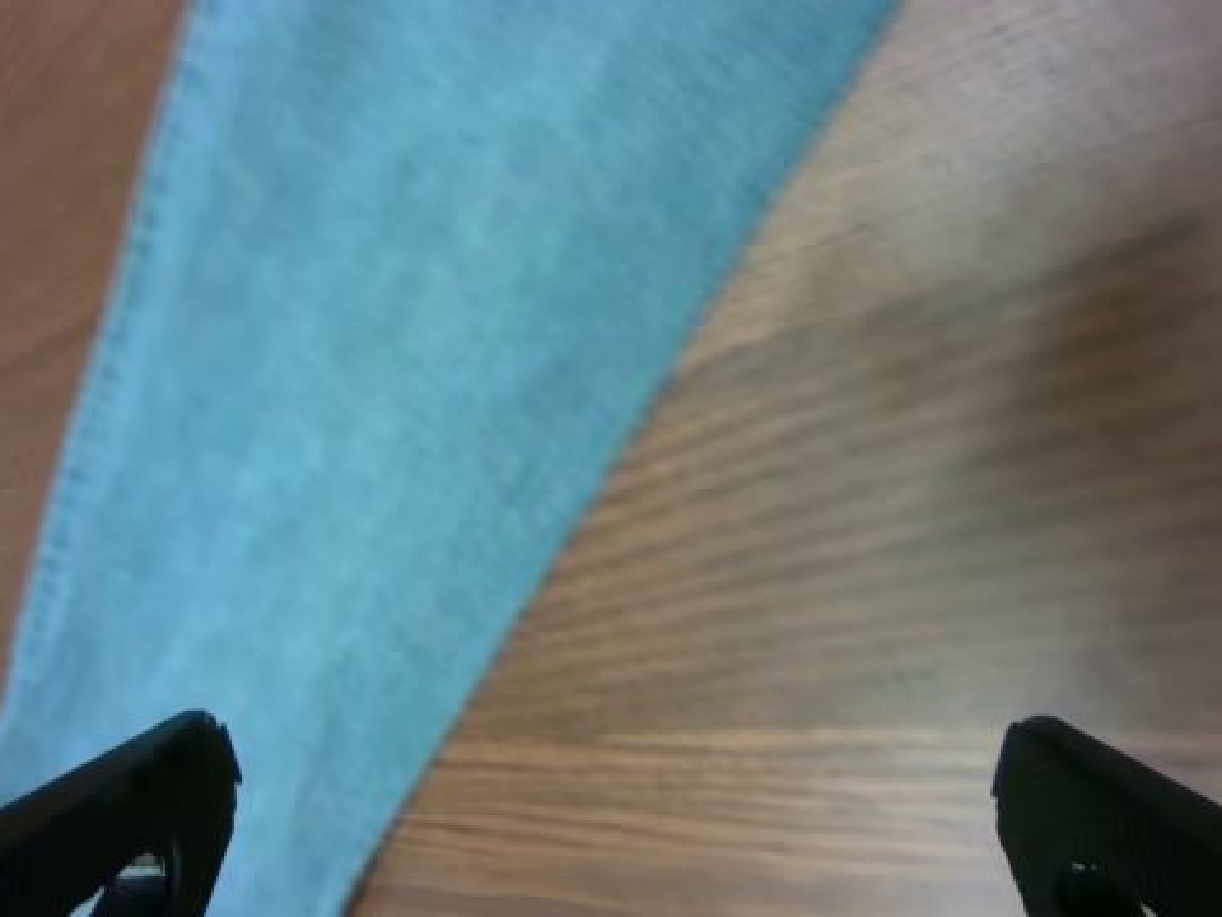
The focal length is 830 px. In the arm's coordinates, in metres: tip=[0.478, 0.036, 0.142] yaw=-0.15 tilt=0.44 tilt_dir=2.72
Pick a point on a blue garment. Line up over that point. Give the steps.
Blue garment: at (459, 182)
Going straight down, the gripper lands at: (844, 432)
Gap right in the image ~ -0.124 m
Gap up in the image ~ 0.064 m
Image right, in the arm's axes = (cos(yaw), sin(yaw)) = (cos(-0.15), sin(-0.15)) = (0.989, -0.149)
Image up, in the arm's axes = (-sin(yaw), cos(yaw)) = (0.149, 0.989)
Move = gap right * image right + gap up * image up = -0.124 * (0.989, -0.149) + 0.064 * (0.149, 0.989) = (-0.113, 0.082) m
Target = tip + move = (0.478, 0.036) + (-0.113, 0.082) = (0.365, 0.118) m
Distance to move = sqrt((-0.113)**2 + 0.082**2) = 0.140 m
Lined up before the move (within 0.02 m)? 0.140 >= 0.02, so no
